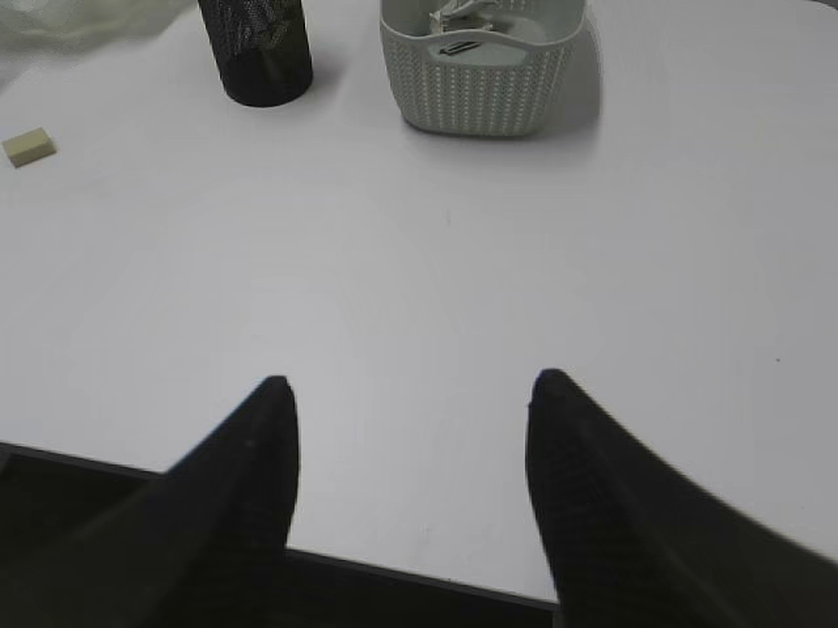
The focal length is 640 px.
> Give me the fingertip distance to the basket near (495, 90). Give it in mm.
377 millimetres away.
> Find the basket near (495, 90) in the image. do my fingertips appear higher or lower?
In the image, the fingertips appear lower than the basket near (495, 90).
